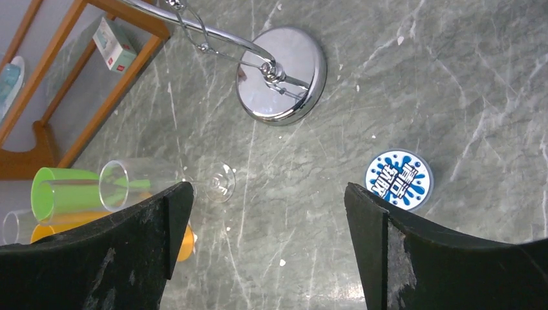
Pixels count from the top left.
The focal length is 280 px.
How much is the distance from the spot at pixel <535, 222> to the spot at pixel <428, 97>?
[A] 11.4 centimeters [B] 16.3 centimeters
B
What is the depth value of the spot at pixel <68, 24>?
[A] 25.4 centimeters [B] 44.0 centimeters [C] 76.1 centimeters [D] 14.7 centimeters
B
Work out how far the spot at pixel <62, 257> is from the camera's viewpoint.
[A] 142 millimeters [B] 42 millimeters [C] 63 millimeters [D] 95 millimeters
C
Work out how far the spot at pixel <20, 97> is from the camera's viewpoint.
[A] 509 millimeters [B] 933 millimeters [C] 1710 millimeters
A
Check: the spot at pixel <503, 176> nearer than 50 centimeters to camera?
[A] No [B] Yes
B
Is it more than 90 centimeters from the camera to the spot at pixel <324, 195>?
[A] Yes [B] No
B
